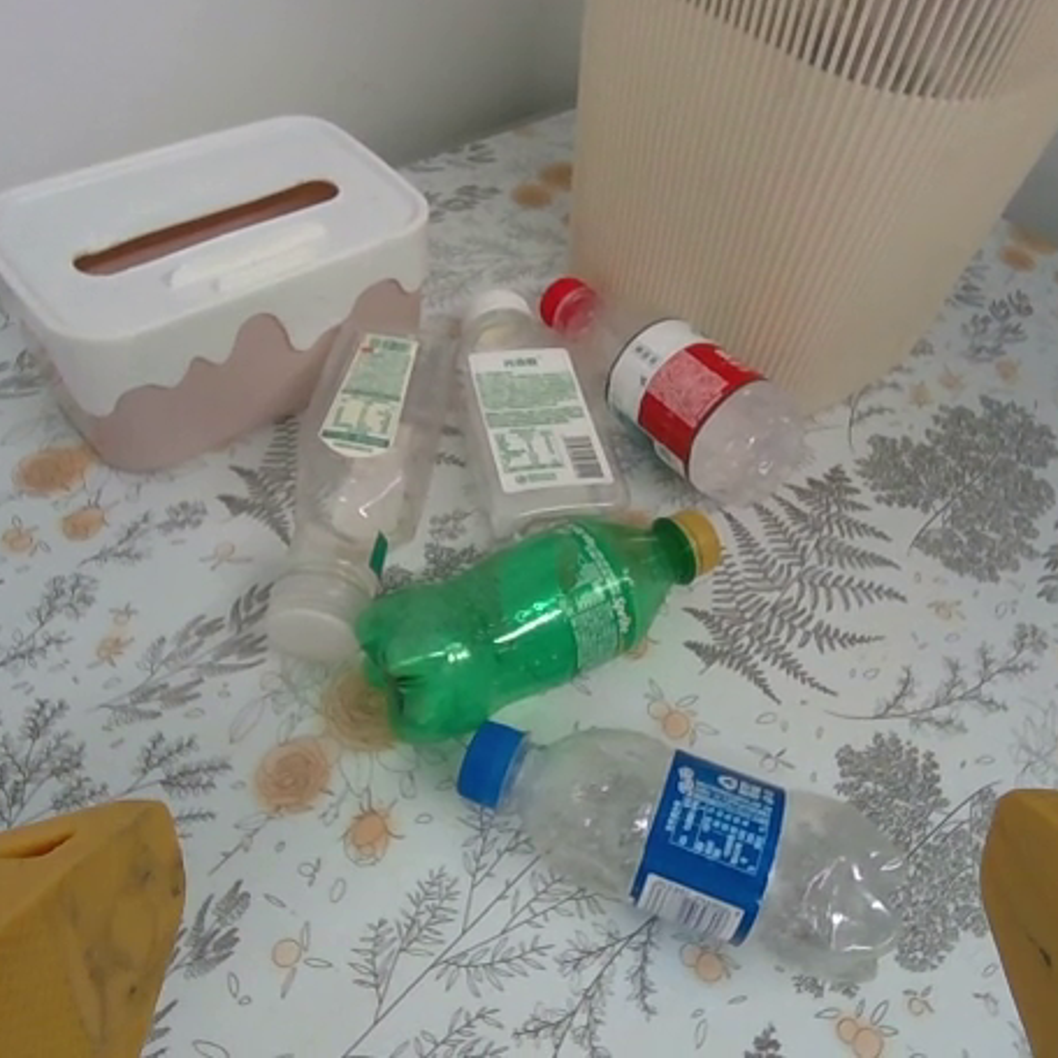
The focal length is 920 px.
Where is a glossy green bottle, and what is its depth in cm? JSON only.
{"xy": [530, 622], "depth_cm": 35.0}
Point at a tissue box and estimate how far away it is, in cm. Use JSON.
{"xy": [205, 270], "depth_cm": 40.7}
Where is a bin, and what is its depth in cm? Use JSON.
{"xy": [829, 177], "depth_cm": 40.2}
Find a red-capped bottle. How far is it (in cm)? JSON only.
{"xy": [690, 397], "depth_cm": 43.2}
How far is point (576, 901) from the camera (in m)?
0.340
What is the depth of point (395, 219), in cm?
45.3
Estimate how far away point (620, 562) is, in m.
0.371
